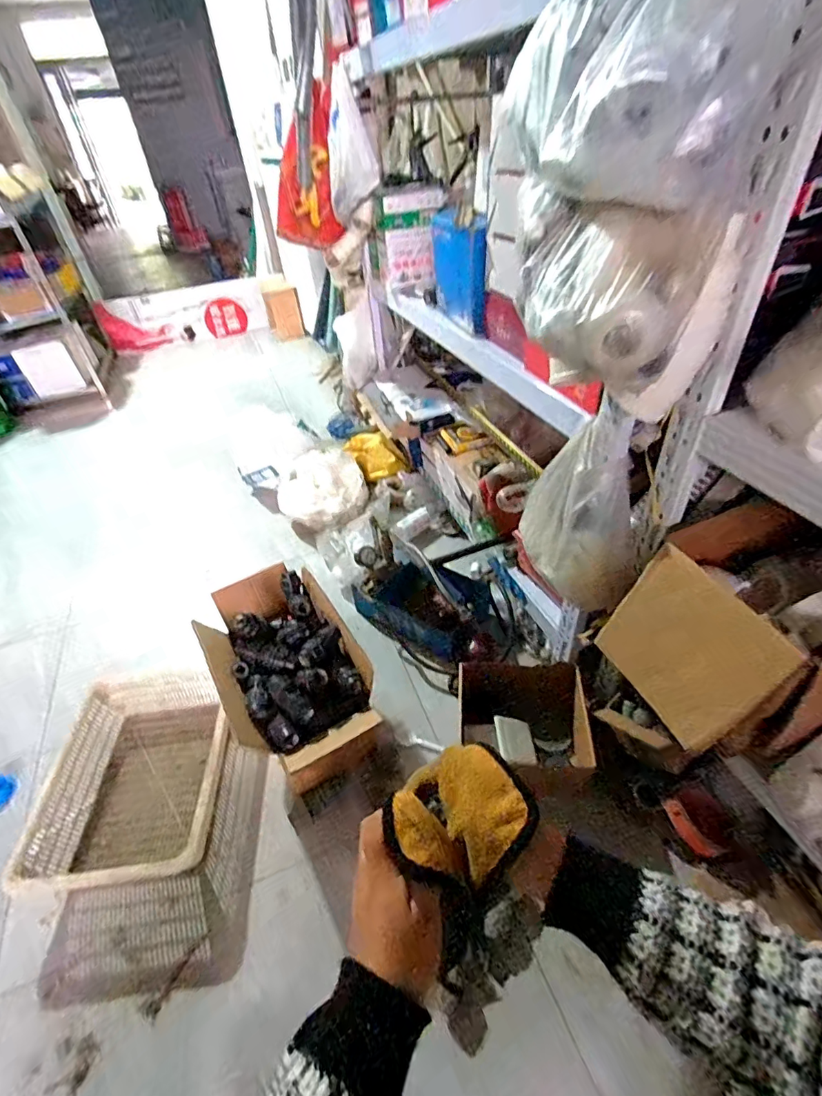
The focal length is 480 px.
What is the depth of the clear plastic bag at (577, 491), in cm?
79.1
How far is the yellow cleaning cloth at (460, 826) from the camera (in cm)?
37.6
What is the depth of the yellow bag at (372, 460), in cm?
166.1
